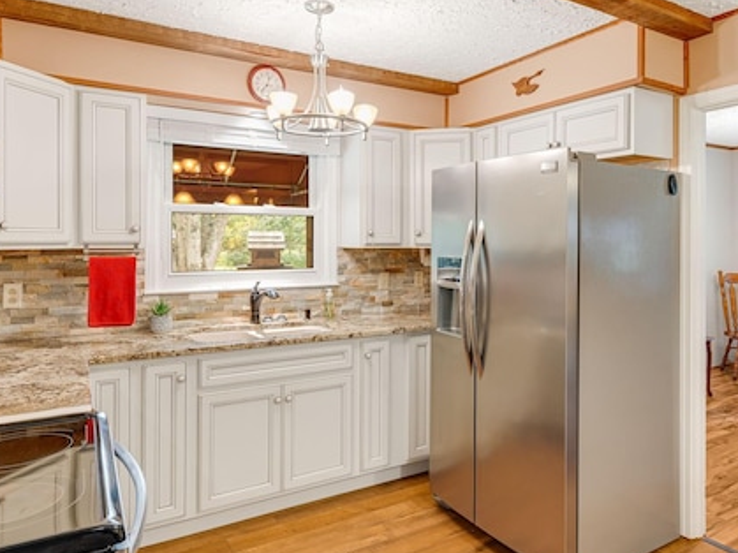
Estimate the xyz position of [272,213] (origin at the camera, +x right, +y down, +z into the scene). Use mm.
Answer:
(-564, -372, 3639)

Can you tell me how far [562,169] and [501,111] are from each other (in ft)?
4.39

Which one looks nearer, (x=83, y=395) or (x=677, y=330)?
(x=83, y=395)

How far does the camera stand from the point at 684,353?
262cm

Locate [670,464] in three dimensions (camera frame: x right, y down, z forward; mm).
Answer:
(1357, 845, 2568)

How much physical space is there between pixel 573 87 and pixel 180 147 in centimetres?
210

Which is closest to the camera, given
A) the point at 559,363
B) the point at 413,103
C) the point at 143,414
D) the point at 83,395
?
the point at 83,395

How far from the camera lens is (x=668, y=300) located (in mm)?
2540

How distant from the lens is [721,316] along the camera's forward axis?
585cm

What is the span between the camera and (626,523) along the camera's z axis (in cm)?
240

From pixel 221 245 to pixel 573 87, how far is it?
2098 millimetres

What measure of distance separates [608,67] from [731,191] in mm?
4194

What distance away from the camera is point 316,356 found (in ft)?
9.98

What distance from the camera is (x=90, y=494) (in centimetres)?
115

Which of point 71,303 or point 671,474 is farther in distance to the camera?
point 71,303

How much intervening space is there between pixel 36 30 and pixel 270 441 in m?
2.13

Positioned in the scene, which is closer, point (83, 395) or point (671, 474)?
point (83, 395)

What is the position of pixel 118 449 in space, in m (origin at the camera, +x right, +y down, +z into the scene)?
(-0.55, 0.39, 1.39)

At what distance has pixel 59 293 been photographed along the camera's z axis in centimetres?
301

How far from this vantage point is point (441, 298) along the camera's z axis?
9.79ft

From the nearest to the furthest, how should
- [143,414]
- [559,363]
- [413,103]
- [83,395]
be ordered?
[83,395] → [559,363] → [143,414] → [413,103]

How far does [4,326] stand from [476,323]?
7.03ft

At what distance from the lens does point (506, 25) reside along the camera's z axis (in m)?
2.78
